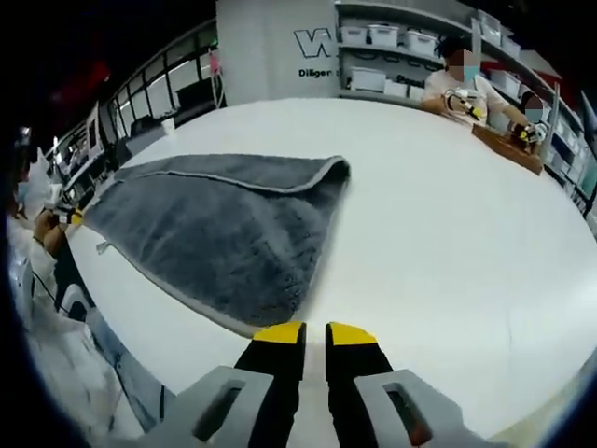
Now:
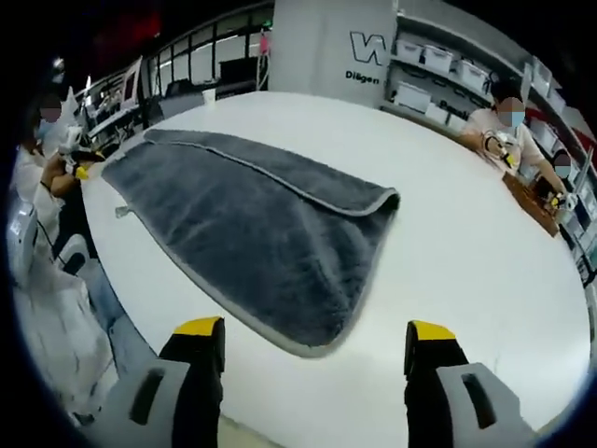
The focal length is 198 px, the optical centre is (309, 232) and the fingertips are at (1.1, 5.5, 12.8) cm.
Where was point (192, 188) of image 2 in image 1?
[157, 209]
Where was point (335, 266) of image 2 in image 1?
[287, 243]
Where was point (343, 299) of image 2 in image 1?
[296, 272]
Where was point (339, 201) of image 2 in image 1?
[284, 182]
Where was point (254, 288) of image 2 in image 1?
[210, 281]
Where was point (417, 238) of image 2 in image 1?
[377, 199]
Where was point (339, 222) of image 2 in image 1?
[288, 202]
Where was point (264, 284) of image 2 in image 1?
[219, 275]
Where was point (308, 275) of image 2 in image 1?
[258, 257]
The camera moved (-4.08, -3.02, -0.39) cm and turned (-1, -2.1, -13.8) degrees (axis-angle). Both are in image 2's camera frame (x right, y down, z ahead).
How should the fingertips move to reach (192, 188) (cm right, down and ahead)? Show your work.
In image 1: (157, 209)
Lens distortion: too large to triangulate
Depth by eye ≈ 25.8 cm
Right of the camera ≈ -17.9 cm
Down from the camera ≈ -6.7 cm
Offset = (right, down, depth) − fingertips = (-17.9, -6.7, 25.8) − (1.1, 5.5, 12.8) = (-19.0, -12.2, 13.0) cm
Between the fingers? no
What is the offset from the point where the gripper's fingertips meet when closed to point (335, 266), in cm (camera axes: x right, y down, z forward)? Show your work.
In image 1: (287, 243)
Lens distortion: small
With the camera's turn undone = (287, 243) rotated by (1, 2.1, 13.8) degrees = (293, 235)
Parallax in x = 293 − 335 = -42 px
Pixels from centre = 293 − 309 = -16 px
Depth = (focal length × move right − pixels from centre × move ahead) / parallax = (198 × (-4.08) − (-16) × (-0.39)) / (-42) = (-807.84 − 6.24) / (-42) = -814.08 / (-42) = 19.4 cm
Right of the camera = (x − centre x) × depth / focal length = (335 − 309) × 19.4 / 198 = 2.5 cm
Down from the camera = (y − centre y) × depth / focal length = (266 − 232) × 19.4 / 198 = 3.3 cm
Offset = (right, down, depth) − fingertips = (2.5, 3.3, 19.4) − (1.1, 5.5, 12.8) = (1.4, -2.2, 6.6) cm
Between the fingers? no
